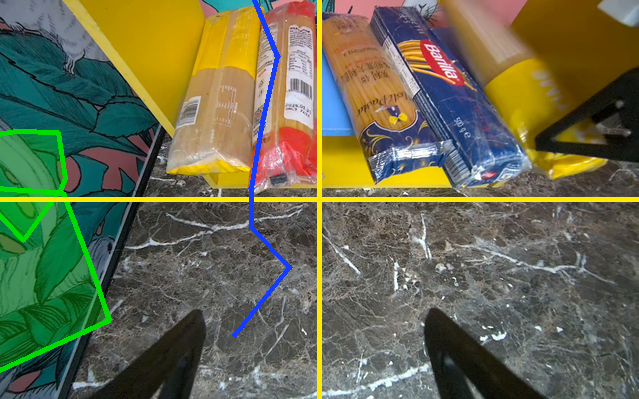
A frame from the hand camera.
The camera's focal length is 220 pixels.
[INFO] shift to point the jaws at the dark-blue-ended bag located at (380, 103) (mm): right 75 / up 60
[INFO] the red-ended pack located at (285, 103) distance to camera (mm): 234
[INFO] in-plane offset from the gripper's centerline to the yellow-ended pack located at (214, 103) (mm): left 103 / up 60
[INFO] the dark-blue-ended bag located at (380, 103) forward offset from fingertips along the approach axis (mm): 193
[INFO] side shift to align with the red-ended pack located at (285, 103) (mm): left 26
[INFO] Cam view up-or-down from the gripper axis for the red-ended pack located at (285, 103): up
